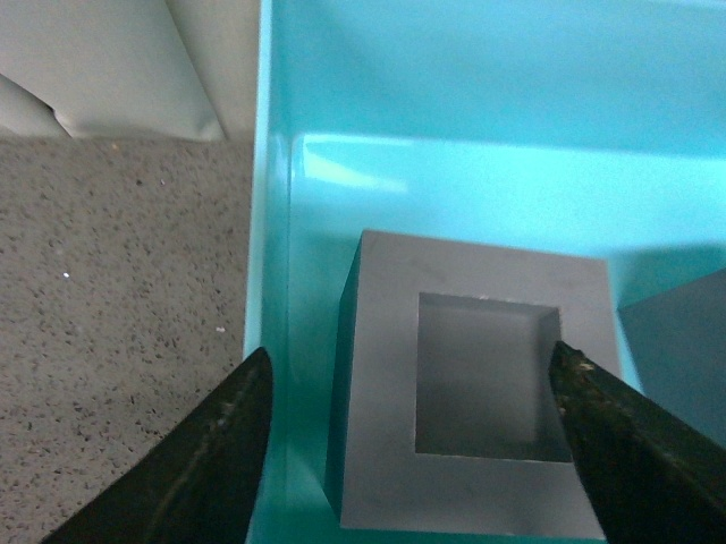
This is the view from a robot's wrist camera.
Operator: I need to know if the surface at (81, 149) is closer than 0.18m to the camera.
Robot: no
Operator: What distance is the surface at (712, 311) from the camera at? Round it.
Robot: 0.19m
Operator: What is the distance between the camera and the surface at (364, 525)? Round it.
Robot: 0.12m
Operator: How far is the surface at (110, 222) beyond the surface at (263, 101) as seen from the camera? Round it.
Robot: 0.09m
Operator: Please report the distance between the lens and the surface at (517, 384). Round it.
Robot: 0.15m
